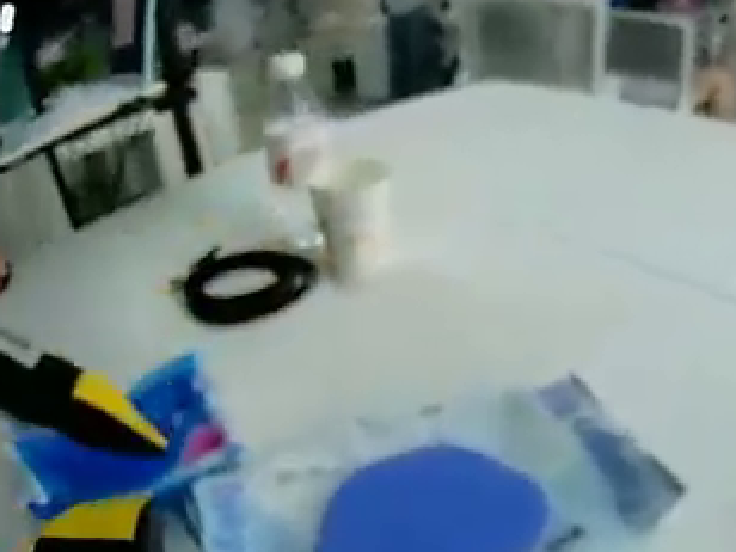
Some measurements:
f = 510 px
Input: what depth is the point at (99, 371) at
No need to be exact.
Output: It's about 35 cm away.
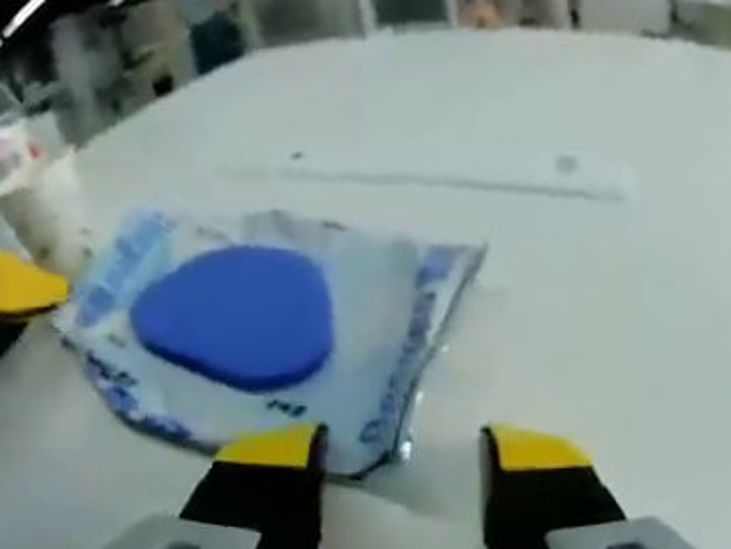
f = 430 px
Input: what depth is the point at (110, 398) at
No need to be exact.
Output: It's about 16 cm away.
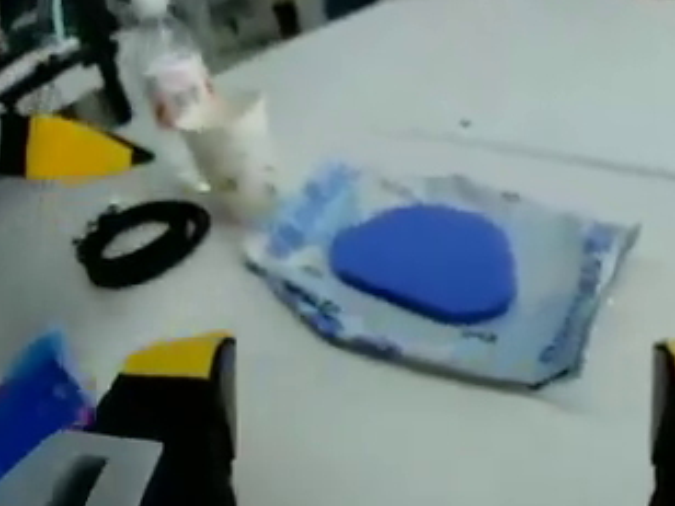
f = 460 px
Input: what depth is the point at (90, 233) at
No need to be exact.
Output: It's about 36 cm away.
